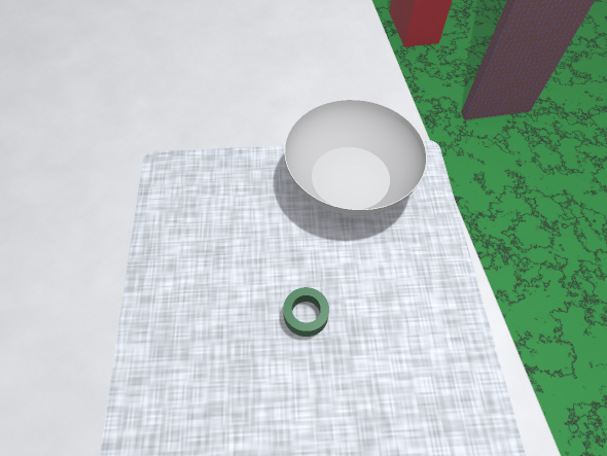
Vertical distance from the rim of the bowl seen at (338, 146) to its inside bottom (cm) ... 5.6
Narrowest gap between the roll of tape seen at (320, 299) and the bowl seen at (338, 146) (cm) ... 9.5
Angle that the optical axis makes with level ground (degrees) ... 59
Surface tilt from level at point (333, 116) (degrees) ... 62
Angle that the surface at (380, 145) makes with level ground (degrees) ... 47
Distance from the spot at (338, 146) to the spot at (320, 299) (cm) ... 23.6
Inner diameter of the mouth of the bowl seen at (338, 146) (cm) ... 17.5
